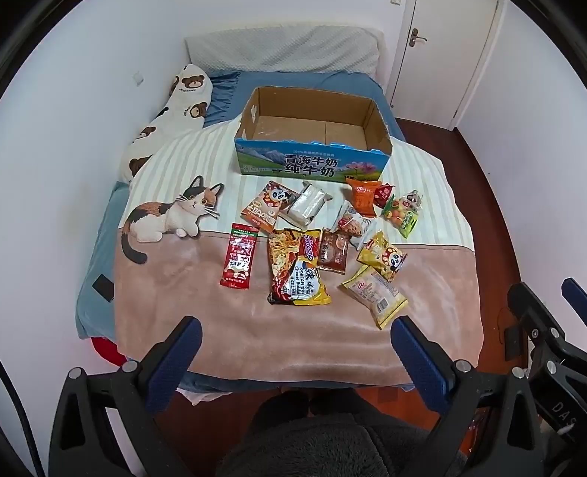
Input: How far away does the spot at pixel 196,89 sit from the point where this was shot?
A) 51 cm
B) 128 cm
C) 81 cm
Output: B)
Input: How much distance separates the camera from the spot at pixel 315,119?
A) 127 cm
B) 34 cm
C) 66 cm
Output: C)
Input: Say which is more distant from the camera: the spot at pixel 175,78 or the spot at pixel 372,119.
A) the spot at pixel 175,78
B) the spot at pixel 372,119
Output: A)
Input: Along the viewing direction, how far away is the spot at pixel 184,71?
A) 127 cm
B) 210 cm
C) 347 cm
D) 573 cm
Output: A)
